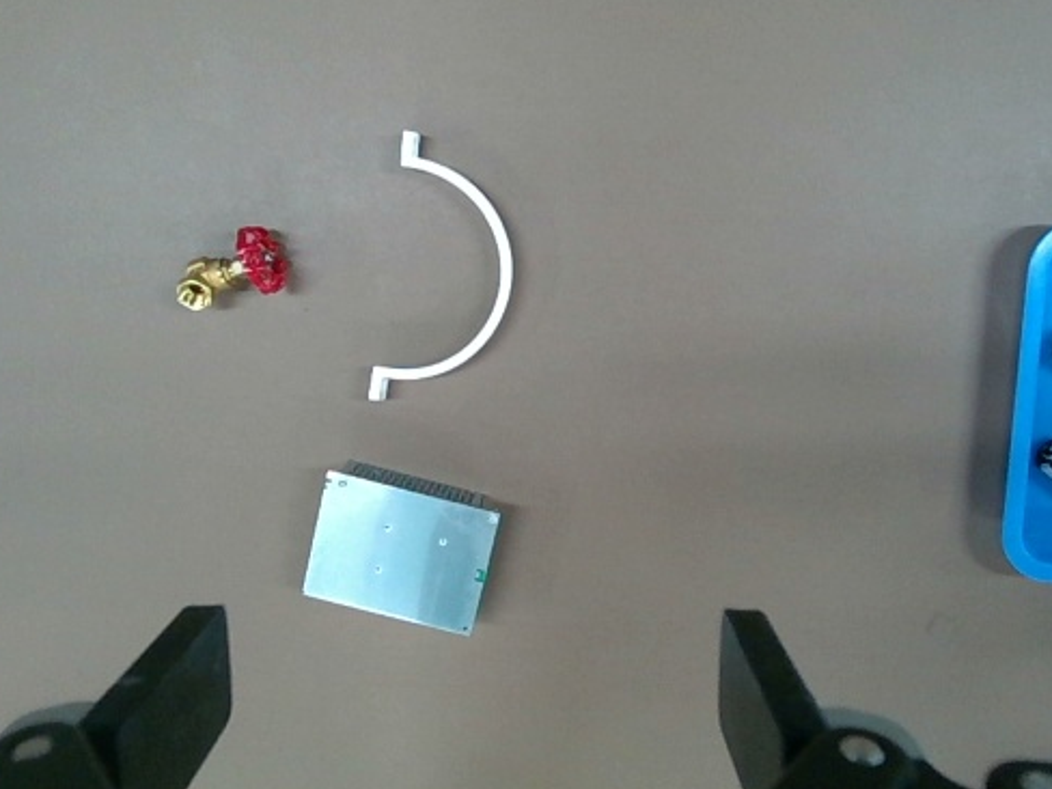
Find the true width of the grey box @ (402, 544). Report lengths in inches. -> 5.1 in
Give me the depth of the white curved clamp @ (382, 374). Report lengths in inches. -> 24.2 in
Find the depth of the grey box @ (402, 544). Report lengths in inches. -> 24.2 in
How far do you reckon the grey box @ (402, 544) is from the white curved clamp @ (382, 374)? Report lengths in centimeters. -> 12.6 cm
